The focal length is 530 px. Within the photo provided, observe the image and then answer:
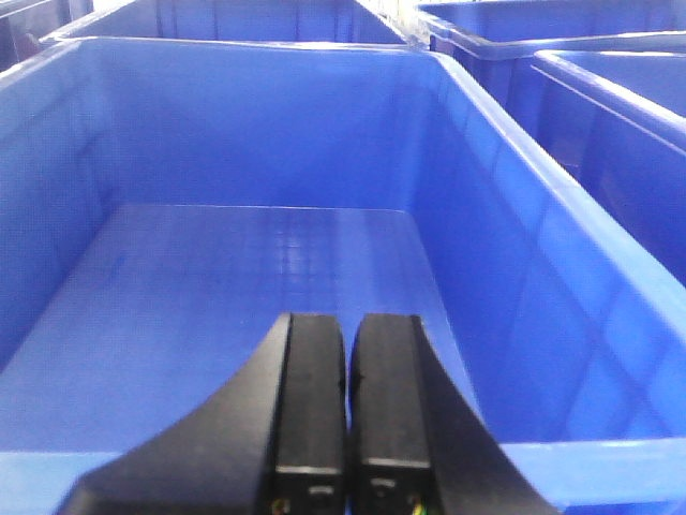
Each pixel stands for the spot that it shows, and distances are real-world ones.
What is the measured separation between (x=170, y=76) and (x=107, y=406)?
281 mm

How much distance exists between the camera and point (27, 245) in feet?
1.196

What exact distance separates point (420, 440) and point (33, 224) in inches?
14.38

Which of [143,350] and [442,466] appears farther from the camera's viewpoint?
[143,350]

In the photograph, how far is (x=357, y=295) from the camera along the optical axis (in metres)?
0.419

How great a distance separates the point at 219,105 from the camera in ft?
1.569

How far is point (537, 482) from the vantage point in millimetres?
119

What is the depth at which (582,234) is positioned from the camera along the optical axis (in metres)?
0.214

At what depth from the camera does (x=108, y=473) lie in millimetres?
68

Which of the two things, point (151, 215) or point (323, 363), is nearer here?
point (323, 363)

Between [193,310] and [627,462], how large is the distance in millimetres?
326

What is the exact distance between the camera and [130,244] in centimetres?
46.6

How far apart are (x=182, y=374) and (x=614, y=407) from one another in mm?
250

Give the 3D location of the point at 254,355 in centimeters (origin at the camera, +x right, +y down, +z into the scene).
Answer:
(-1.5, 2.3, 10.2)

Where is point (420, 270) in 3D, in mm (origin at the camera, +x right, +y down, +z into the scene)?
(76, 31, 448)

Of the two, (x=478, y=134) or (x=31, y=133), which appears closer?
(x=478, y=134)

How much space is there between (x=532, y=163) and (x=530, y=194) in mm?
17

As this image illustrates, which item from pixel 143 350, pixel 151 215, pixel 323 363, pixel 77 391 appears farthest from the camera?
pixel 151 215

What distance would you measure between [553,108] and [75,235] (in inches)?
17.09

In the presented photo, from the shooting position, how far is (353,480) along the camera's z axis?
8.0cm

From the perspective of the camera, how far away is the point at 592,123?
42.5cm

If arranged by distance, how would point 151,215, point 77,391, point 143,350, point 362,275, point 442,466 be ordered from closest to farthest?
point 442,466 → point 77,391 → point 143,350 → point 362,275 → point 151,215

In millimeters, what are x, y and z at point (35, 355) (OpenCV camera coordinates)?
(-194, 80, 351)
